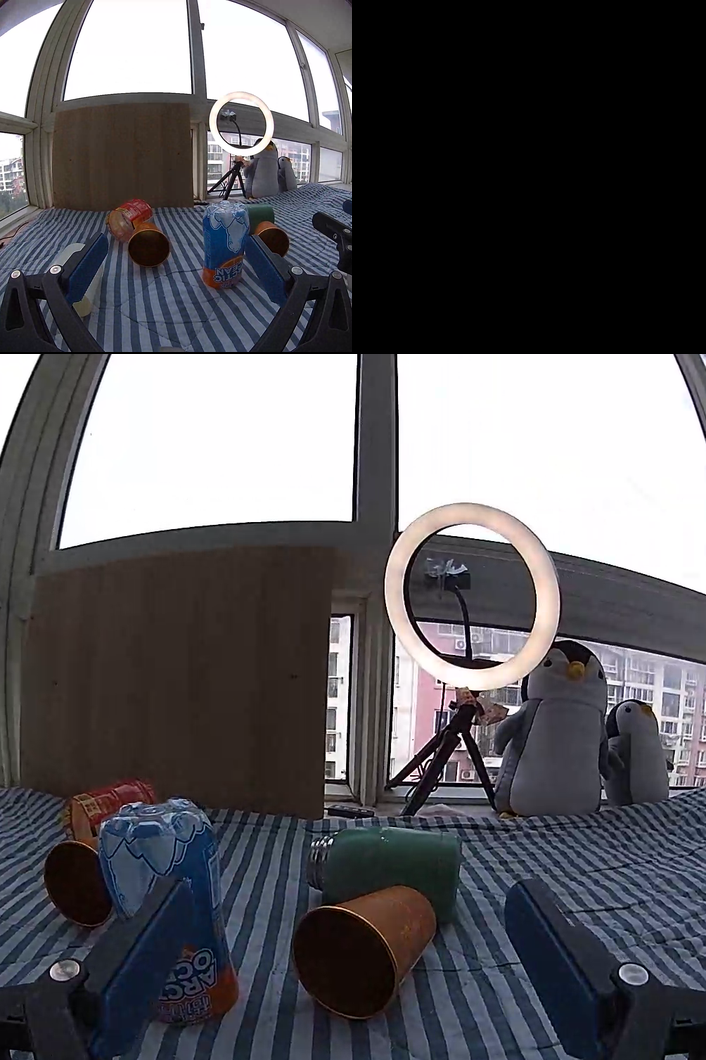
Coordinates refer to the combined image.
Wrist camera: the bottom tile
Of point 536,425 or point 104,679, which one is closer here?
point 104,679

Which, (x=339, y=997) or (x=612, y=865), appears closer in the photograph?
(x=339, y=997)

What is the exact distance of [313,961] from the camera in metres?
0.24

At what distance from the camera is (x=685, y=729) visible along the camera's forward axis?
75.6cm

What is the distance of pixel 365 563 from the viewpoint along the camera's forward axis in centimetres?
66.1

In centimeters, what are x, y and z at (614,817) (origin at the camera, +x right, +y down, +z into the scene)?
(39.7, 15.4, 55.3)

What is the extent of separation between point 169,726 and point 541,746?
565 millimetres

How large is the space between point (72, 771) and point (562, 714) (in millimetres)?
790

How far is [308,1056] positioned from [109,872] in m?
0.14

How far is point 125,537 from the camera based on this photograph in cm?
66.0

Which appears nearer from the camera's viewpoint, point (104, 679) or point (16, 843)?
point (16, 843)

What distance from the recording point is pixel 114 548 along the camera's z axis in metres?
0.66

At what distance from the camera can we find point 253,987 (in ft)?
0.75

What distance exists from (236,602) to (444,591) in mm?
308

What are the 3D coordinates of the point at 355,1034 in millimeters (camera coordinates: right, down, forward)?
(2, 180, 191)

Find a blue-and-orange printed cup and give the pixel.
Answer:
(201, 908)

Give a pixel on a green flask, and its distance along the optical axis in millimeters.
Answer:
(388, 860), 318 millimeters

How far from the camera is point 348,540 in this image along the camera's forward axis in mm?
662

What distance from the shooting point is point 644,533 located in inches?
28.06
